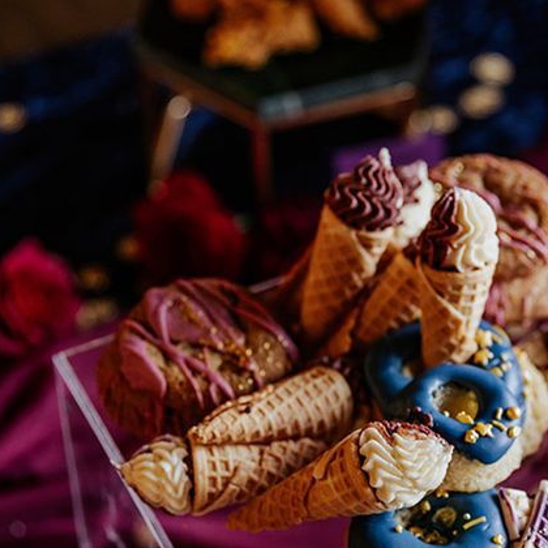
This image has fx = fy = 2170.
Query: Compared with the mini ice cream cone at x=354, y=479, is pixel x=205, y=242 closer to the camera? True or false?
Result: false
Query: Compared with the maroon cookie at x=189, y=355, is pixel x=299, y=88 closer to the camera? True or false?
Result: false
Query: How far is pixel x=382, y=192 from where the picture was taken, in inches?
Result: Roughly 27.0 in from the viewpoint.
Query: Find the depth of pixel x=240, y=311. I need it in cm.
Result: It's roughly 71.5 cm from the lens.
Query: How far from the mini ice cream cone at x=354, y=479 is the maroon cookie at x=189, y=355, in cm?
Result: My estimate is 8.7 cm.
